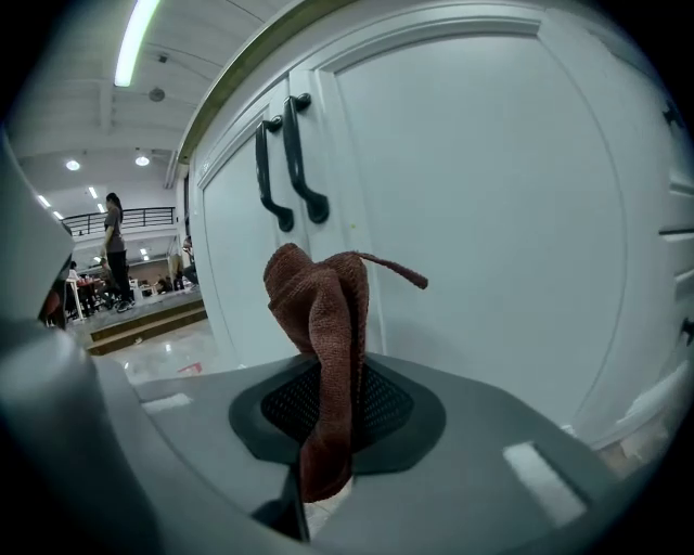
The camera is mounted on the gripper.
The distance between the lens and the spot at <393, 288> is 10.5 cm.
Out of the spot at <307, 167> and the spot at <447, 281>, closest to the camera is the spot at <447, 281>.
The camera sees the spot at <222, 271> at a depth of 22.7 cm.
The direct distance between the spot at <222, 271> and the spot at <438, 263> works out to 28.6 cm.
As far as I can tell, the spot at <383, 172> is 9.4 cm from the camera.
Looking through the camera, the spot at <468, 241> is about 7.9 cm away.
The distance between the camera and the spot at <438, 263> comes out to 8.9 cm.
